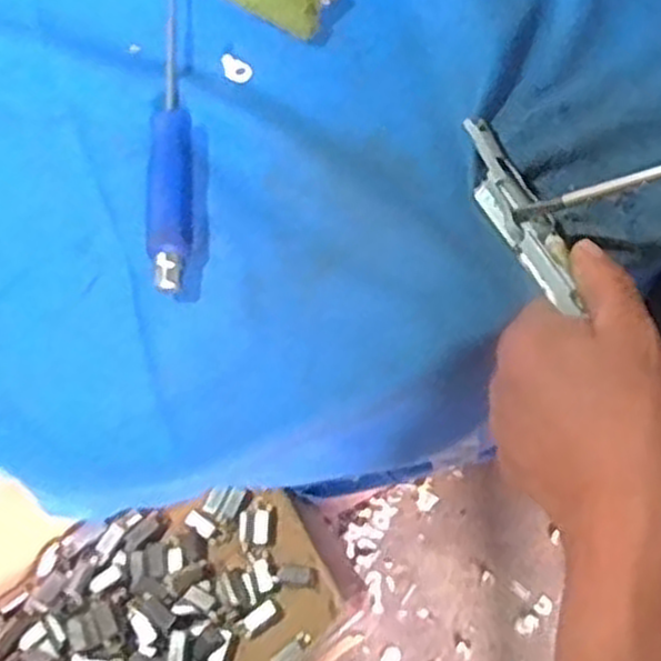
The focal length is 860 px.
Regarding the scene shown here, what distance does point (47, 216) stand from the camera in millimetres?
419

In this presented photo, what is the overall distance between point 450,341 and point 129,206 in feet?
0.537

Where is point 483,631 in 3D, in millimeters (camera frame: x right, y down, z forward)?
(165, 314, 933)

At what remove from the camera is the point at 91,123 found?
43.3 centimetres

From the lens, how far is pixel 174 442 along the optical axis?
376 millimetres

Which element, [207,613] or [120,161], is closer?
[120,161]

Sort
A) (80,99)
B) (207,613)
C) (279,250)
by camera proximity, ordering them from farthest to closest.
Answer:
(207,613), (80,99), (279,250)

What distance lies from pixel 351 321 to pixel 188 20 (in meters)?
0.193

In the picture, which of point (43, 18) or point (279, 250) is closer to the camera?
point (279, 250)

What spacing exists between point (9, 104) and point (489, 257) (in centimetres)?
25.5

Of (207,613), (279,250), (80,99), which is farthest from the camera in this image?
(207,613)

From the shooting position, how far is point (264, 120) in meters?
0.410

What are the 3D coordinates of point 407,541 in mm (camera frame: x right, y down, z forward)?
(88, 228, 971)

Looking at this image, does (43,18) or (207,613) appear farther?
(207,613)

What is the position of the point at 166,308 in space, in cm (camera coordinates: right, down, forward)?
(-7.1, -1.1, 39.1)

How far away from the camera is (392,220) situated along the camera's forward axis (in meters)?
0.386

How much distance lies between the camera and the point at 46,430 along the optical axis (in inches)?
15.08

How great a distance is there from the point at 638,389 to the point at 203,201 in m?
0.212

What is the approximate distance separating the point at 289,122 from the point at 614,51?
0.165m

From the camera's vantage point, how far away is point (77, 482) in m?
0.381

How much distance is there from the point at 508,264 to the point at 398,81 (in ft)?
0.356

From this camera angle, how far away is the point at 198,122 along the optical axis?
1.376 ft

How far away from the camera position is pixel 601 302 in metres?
0.332
